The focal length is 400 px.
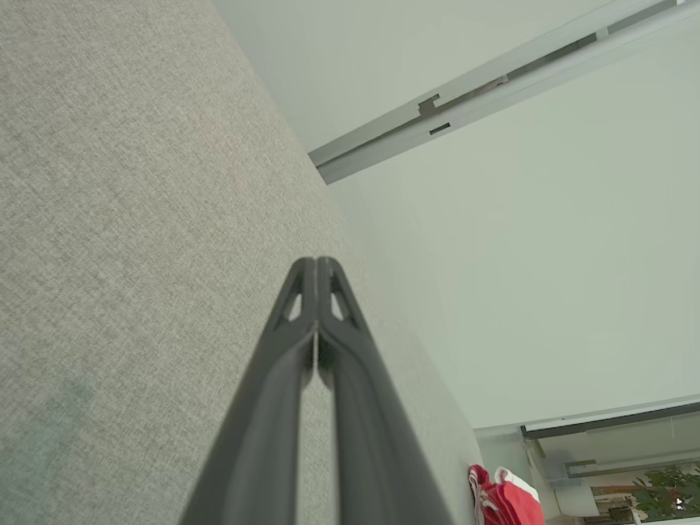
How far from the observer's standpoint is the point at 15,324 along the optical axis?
120 millimetres

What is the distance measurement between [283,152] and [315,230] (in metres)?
0.075

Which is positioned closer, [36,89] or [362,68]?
[36,89]

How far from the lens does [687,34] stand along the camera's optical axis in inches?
22.76

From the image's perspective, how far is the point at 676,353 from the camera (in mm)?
1013

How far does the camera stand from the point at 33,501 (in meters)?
0.113

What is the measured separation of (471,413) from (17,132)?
4.250 ft

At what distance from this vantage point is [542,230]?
807mm

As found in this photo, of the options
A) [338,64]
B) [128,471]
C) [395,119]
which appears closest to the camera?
[128,471]

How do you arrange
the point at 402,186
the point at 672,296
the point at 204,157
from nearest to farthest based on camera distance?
1. the point at 204,157
2. the point at 402,186
3. the point at 672,296

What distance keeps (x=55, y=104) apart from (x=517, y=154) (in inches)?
27.75

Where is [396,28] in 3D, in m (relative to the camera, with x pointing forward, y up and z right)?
(0.582, 0.351, 0.070)

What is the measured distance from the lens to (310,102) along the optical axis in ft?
2.166

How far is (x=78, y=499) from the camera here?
125 mm

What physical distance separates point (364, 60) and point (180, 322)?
0.564 m

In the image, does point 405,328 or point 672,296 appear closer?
point 405,328

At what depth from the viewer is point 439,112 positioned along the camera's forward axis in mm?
668

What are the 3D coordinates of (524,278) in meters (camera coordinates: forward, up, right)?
(0.888, -0.033, 0.374)

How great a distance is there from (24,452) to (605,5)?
2.496ft

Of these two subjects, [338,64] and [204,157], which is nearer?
[204,157]

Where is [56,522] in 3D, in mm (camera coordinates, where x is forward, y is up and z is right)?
(117, -86, -96)

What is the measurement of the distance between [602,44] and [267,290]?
63.6cm

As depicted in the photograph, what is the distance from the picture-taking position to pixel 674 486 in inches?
136.68
